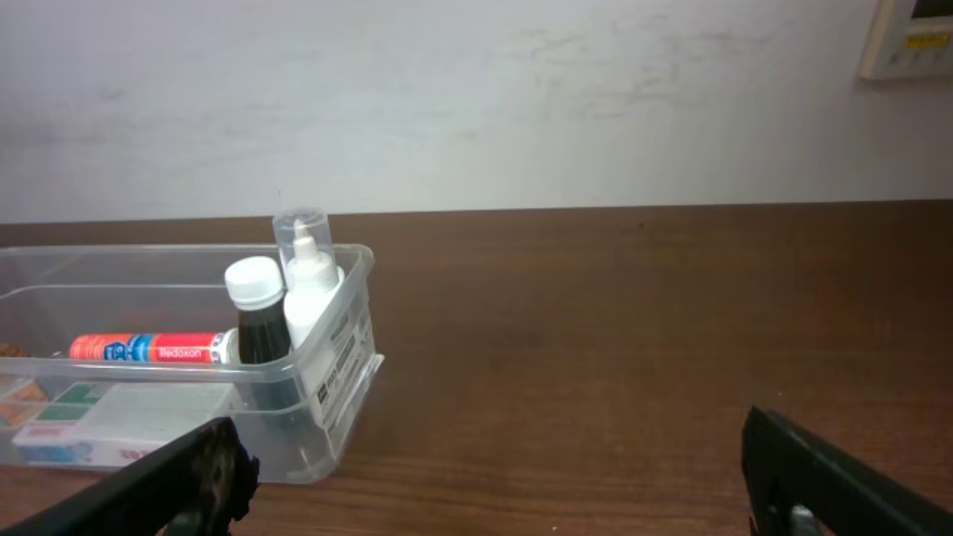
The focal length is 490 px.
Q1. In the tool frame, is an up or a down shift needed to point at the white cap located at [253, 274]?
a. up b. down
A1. b.

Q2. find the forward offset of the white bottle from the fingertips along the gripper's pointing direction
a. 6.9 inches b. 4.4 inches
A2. a.

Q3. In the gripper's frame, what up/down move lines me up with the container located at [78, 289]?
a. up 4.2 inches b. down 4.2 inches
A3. b.

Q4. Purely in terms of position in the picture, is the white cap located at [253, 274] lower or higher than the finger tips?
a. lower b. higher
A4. b.

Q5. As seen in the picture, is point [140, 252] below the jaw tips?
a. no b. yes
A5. a.

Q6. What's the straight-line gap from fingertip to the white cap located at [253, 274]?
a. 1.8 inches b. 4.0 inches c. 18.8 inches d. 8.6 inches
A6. d.

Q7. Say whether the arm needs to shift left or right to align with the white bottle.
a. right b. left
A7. b.

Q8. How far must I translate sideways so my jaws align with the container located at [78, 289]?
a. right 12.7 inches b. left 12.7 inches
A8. b.

